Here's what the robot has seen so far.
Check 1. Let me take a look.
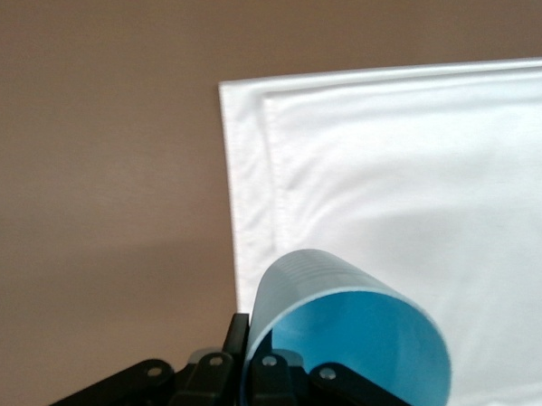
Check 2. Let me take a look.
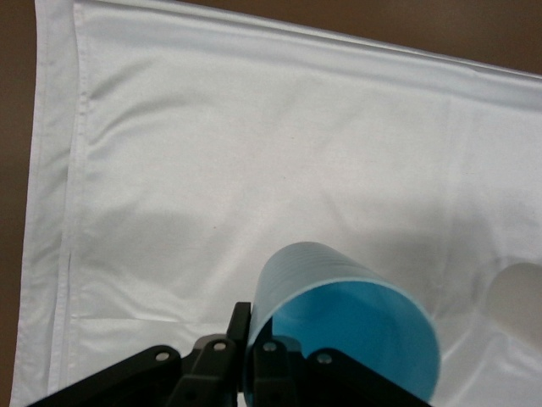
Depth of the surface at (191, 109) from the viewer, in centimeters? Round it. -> Looks like 37cm.
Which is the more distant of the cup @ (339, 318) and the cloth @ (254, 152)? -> The cloth is the farther one.
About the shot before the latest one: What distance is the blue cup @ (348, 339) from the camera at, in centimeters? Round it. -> 19cm, roughly.
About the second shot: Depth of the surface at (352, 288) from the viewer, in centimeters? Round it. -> Close to 21cm.
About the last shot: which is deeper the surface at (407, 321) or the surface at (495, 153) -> The surface at (495, 153), by depth.
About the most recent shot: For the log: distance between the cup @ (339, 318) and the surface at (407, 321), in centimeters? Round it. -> I'd say 5cm.
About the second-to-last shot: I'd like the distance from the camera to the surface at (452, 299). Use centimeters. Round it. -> Looks like 38cm.
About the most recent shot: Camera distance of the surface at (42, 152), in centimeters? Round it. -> Estimated at 36cm.
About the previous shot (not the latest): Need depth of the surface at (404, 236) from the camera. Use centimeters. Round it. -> Somewhere near 38cm.
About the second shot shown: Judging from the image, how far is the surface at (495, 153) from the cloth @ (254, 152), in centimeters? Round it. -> About 31cm apart.
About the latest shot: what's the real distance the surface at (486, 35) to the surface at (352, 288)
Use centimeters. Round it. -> 39cm
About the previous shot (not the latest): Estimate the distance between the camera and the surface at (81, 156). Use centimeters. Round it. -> The surface at (81, 156) sits about 37cm away.
